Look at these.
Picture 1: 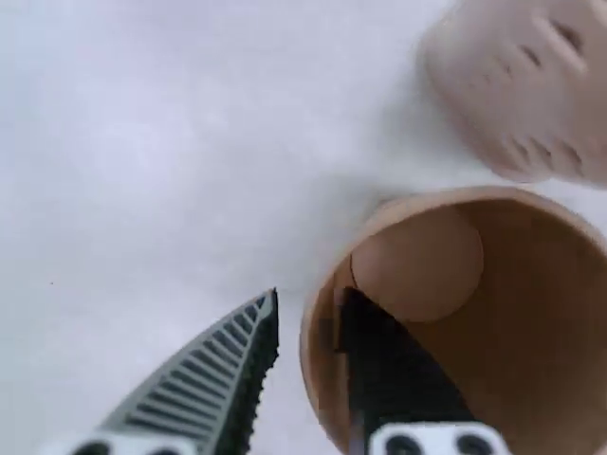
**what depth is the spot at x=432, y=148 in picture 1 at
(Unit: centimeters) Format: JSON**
{"result_cm": 16.4}

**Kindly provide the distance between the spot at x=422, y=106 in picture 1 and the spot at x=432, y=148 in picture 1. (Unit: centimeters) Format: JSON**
{"result_cm": 1.6}

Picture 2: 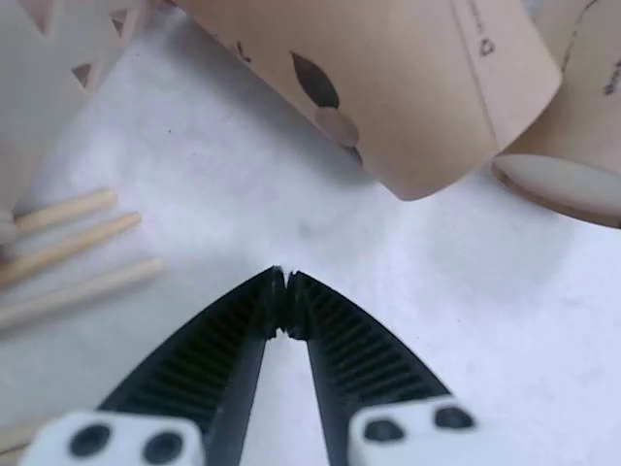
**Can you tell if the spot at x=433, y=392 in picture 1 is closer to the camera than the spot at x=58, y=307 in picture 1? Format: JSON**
{"result": true}

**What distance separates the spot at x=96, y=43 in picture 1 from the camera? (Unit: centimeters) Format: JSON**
{"result_cm": 16.4}

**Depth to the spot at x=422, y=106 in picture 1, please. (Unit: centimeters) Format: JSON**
{"result_cm": 16.0}

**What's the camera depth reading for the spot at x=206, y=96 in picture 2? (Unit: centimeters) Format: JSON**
{"result_cm": 14.6}

